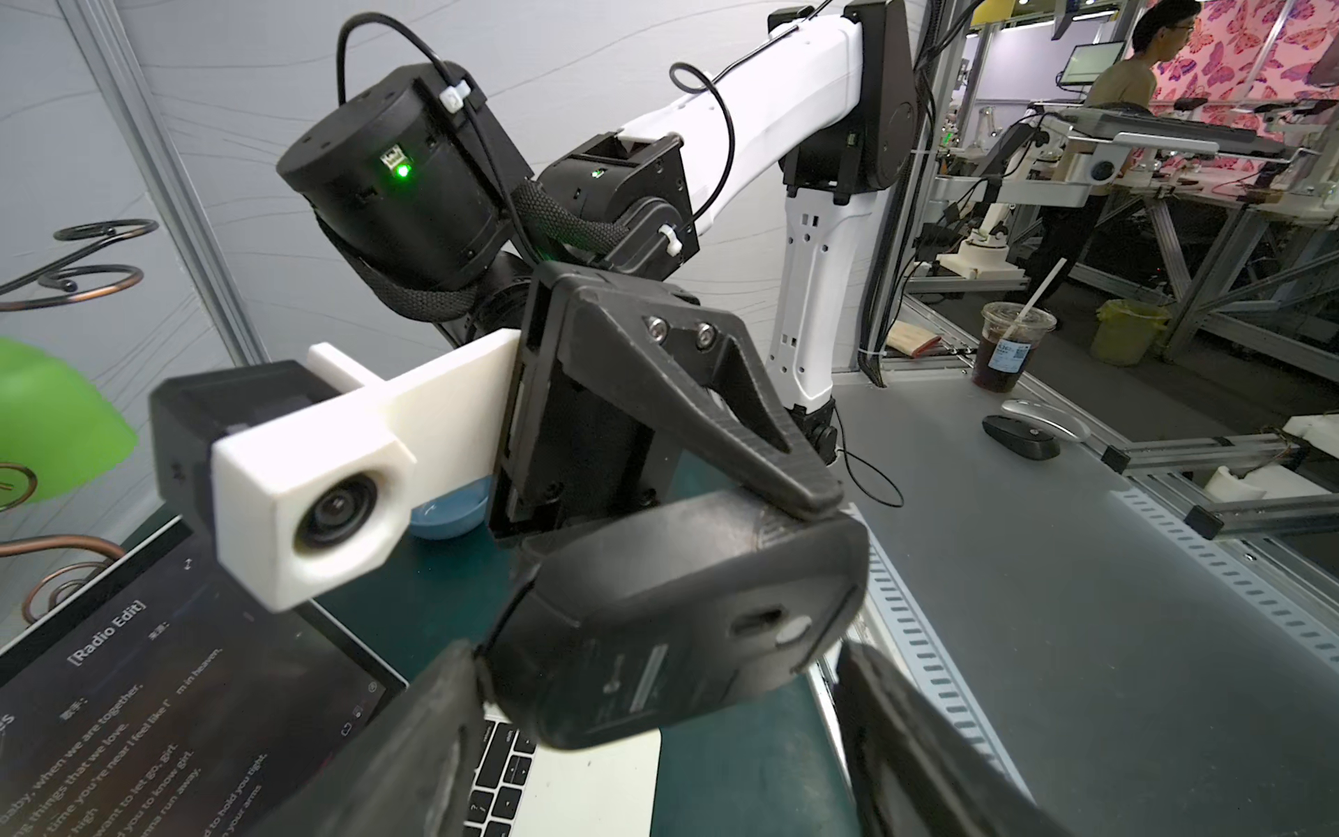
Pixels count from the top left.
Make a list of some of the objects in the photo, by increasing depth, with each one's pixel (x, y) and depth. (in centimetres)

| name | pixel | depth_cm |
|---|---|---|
| laptop | [160, 697] | 26.9 |
| clear plastic lid | [999, 317] | 78.3 |
| plastic drink cup | [1005, 349] | 78.3 |

